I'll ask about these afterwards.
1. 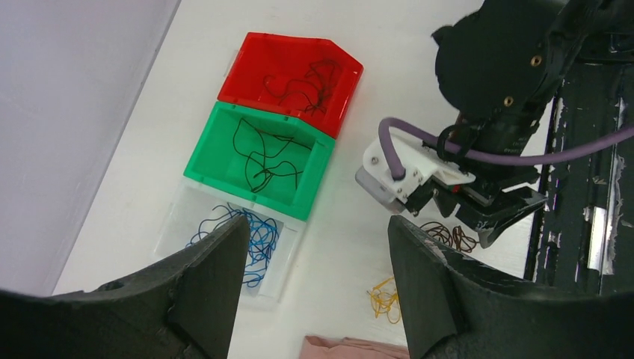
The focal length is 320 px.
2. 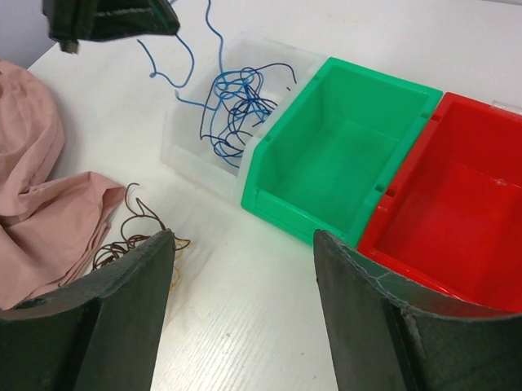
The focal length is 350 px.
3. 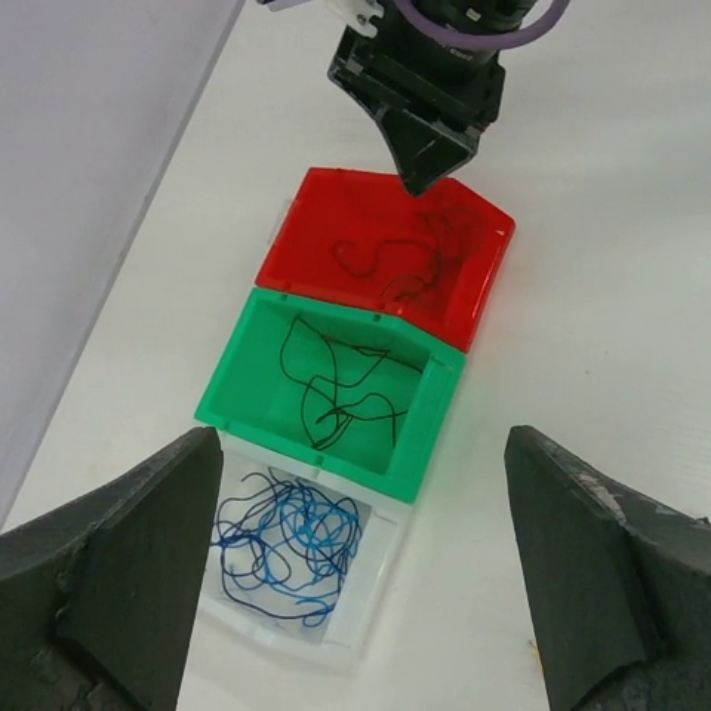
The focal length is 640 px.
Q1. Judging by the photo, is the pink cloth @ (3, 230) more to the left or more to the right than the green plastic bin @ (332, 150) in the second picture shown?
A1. Left.

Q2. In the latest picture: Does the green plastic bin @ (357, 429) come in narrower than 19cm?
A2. Yep.

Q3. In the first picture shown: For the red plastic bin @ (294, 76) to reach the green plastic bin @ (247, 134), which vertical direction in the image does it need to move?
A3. Down.

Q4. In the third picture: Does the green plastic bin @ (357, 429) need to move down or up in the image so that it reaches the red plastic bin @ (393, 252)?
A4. Up.

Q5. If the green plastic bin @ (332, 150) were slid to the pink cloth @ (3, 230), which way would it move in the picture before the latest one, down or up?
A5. Down.

